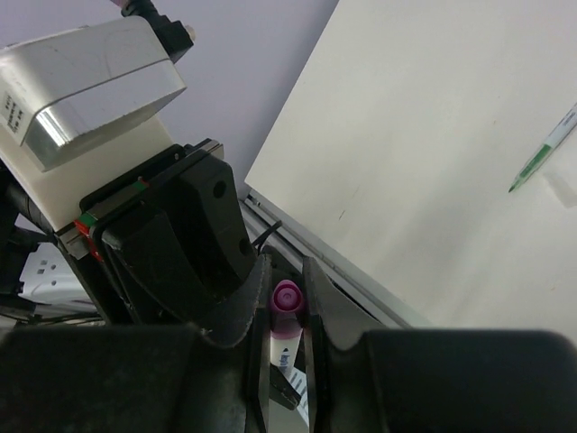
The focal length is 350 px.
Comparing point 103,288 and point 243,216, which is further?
point 243,216

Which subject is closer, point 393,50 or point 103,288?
point 103,288

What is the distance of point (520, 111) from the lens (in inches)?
12.51

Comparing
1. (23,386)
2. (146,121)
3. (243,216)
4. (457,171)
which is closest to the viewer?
(23,386)

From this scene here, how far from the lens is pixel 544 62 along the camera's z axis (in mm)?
315

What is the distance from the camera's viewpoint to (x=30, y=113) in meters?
0.081

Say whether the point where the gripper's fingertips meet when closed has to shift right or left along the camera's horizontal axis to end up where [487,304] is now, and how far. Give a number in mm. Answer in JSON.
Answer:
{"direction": "right", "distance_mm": 162}

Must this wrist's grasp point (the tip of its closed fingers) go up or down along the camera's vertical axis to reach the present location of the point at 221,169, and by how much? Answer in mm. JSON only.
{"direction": "up", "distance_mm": 41}

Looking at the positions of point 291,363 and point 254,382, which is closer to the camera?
point 254,382

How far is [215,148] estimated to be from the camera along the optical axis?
16.4 cm

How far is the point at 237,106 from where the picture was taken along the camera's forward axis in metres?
0.648

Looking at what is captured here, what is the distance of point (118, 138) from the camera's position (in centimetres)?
12.9

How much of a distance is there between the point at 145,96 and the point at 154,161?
52mm

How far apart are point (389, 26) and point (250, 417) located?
1.794 feet

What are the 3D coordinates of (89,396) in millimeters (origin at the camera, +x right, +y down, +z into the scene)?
(-18, 15, 30)

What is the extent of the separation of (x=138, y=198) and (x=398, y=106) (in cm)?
38.0

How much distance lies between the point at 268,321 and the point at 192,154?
83mm

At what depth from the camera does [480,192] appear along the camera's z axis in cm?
32.1

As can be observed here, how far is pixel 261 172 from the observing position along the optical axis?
633mm

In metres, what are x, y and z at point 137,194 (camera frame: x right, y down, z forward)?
(-0.057, -0.010, 0.130)

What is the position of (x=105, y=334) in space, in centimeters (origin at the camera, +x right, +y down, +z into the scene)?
(-1.8, 1.1, 3.4)

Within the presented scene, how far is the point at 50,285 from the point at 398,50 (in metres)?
0.509

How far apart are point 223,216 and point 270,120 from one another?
1.865 ft

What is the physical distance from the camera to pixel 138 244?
0.122m

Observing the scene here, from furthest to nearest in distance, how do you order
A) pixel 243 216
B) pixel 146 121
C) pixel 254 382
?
pixel 243 216 > pixel 146 121 > pixel 254 382

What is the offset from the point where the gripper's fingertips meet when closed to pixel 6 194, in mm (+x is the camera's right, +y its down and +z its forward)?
(-149, -33, 35)

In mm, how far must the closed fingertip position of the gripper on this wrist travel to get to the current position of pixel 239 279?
29
